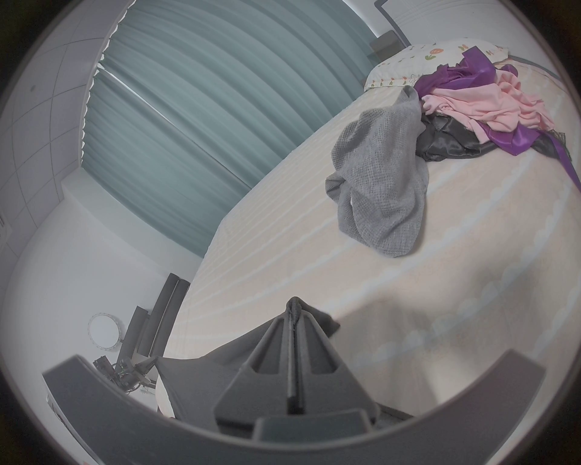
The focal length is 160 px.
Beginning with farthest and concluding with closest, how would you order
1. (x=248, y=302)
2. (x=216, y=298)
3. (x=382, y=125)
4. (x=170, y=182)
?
1. (x=170, y=182)
2. (x=216, y=298)
3. (x=248, y=302)
4. (x=382, y=125)

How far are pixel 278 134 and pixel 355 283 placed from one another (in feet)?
4.559

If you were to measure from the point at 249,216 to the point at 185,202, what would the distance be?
1516 mm

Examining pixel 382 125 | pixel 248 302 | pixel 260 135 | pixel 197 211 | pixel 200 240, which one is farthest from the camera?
pixel 200 240

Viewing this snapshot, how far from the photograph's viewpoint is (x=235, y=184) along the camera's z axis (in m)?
1.570

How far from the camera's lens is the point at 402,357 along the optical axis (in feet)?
0.337

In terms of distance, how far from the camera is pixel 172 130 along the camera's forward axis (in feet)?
3.797

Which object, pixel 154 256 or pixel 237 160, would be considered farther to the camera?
pixel 154 256

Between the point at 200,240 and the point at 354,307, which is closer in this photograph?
the point at 354,307

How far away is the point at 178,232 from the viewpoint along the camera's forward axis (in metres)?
2.074

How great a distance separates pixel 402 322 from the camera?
123 mm

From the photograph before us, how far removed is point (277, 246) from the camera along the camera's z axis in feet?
1.280

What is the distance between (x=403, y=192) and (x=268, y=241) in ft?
1.173

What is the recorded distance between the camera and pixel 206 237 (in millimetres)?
2161

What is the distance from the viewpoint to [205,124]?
114.9cm

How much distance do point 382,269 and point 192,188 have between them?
6.546 ft

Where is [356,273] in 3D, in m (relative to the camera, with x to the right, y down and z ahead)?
(0.088, 0.054, 0.195)

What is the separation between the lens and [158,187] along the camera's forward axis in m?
1.554

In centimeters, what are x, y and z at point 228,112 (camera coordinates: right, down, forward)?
(-53.1, -103.1, 109.2)

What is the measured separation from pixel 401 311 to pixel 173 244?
8.835 ft

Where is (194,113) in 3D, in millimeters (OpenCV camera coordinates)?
(-867, -1082, 1067)

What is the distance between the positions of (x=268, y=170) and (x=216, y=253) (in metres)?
0.949

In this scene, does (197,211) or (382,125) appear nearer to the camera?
(382,125)
